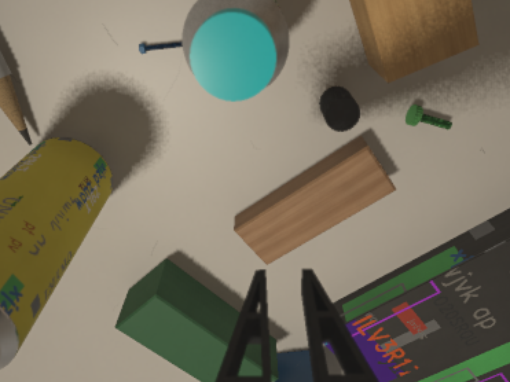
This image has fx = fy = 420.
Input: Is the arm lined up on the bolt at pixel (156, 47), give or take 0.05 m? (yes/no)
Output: no
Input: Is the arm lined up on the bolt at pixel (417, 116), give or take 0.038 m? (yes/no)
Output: no
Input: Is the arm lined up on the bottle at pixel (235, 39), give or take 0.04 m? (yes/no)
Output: no
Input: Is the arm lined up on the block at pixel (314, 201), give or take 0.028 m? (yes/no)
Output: no
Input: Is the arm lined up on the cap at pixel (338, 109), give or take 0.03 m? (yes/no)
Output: no
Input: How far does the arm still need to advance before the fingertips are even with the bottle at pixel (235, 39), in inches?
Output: 1.2
